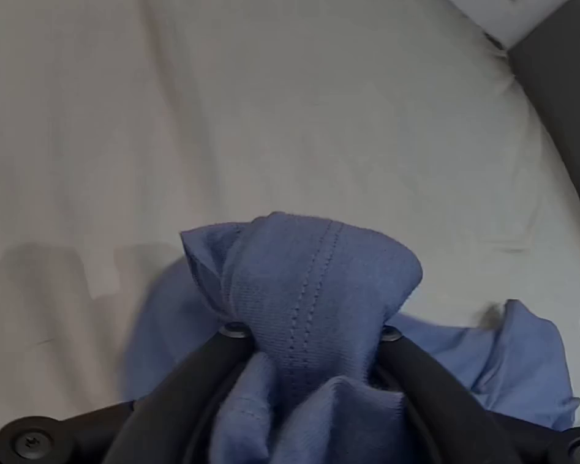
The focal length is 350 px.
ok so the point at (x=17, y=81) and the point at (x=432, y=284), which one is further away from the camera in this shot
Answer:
Between the point at (x=432, y=284) and the point at (x=17, y=81), the one that lies farther from the camera is the point at (x=432, y=284).
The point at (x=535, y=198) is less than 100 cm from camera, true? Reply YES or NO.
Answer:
YES
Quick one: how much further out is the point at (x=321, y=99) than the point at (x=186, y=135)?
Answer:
Behind the point at (x=186, y=135), at a greater camera distance, sits the point at (x=321, y=99), by 10.6 cm.
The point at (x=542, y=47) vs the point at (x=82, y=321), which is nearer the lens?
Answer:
Checking the point at (x=542, y=47) against the point at (x=82, y=321), the one with less depth is the point at (x=82, y=321).
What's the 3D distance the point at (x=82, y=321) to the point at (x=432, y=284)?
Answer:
Straight-line distance, the point at (x=82, y=321) to the point at (x=432, y=284): 31.1 cm.
